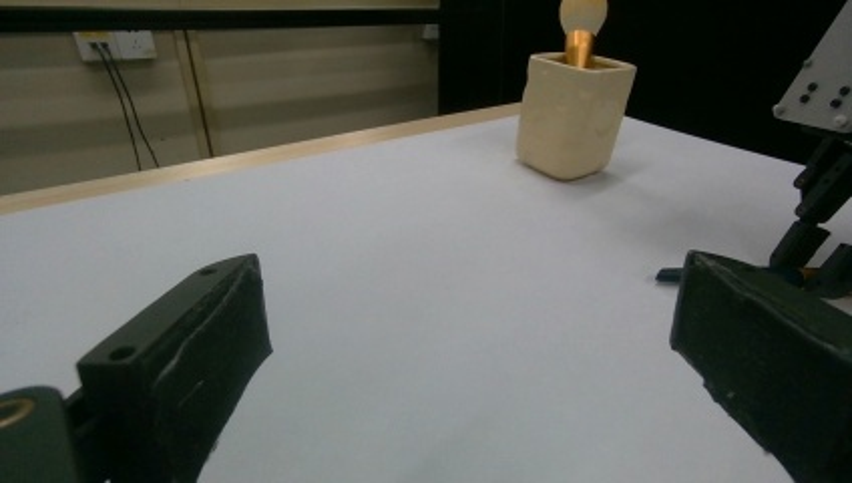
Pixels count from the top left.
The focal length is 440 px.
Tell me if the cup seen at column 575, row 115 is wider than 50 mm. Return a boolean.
True
